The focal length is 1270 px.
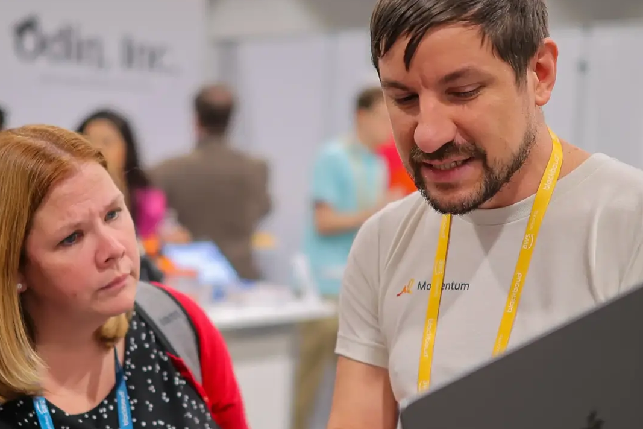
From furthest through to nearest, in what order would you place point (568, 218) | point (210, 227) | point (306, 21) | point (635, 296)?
point (306, 21) > point (210, 227) > point (568, 218) > point (635, 296)

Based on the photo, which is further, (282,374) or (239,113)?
(239,113)

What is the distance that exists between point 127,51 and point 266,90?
2197 mm

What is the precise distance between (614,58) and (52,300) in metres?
7.30

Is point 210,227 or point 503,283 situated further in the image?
point 210,227

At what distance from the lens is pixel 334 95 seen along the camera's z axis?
8.39m

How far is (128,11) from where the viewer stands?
6660 mm

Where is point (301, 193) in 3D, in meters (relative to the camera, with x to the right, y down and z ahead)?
(-0.14, -0.14, 8.50)

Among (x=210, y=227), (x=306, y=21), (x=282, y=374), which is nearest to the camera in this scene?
(x=282, y=374)

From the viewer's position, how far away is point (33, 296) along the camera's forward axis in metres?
1.76

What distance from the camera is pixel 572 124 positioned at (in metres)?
8.54

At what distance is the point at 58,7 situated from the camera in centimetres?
622

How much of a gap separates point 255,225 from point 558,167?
4.80 m

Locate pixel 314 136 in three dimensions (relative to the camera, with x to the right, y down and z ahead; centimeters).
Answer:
(-5, -52, 849)

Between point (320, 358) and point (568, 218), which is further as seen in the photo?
point (320, 358)

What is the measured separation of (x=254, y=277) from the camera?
6312 millimetres

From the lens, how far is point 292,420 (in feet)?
18.9

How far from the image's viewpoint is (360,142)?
6.15 meters

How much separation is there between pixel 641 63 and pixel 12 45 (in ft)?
14.1

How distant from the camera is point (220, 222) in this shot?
5975 mm

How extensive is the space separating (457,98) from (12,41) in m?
4.97

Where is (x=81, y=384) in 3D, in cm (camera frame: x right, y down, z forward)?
(-34, 24, 175)

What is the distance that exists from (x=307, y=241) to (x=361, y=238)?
4.96 m
